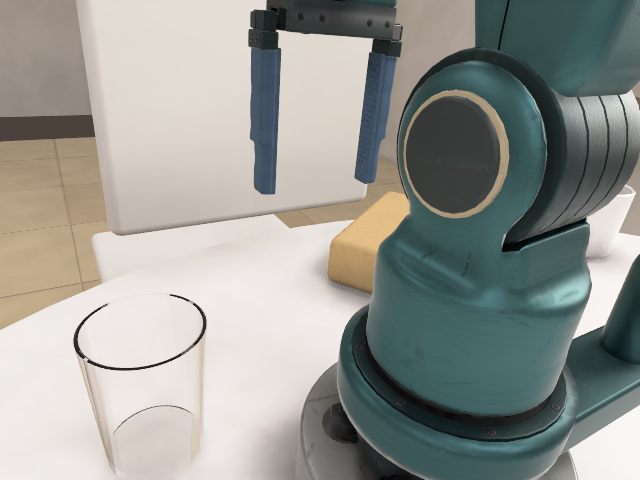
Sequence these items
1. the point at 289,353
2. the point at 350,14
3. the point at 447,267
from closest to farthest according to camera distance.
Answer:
the point at 447,267
the point at 350,14
the point at 289,353

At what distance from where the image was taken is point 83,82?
396.0 centimetres

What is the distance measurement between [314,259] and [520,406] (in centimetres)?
34.1

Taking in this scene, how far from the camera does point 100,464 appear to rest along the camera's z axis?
0.873ft

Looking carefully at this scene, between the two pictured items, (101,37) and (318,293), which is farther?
(101,37)

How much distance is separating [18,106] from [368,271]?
14.406 ft

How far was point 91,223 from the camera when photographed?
7.039ft

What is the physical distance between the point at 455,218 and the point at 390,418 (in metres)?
0.09

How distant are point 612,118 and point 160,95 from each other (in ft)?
1.70

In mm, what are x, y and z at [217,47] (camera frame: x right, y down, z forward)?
(-128, -241, 566)

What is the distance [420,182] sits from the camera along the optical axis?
0.556ft

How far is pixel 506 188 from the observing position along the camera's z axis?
14.6 centimetres

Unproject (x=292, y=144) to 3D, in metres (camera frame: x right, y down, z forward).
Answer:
(-0.041, -0.143, 0.677)

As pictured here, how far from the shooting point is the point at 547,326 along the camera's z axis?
0.17m

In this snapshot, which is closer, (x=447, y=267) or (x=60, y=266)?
(x=447, y=267)

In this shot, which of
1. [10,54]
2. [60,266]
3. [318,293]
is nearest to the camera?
[318,293]

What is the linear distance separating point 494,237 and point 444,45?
3.02 metres

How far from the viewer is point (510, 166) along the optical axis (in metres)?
0.14

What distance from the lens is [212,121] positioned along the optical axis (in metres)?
0.60

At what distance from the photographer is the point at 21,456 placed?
26.7 centimetres

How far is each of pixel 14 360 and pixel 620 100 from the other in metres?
0.40

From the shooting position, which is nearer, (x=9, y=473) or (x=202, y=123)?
(x=9, y=473)

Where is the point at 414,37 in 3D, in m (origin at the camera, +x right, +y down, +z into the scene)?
(0.633, -1.357, 3.035)
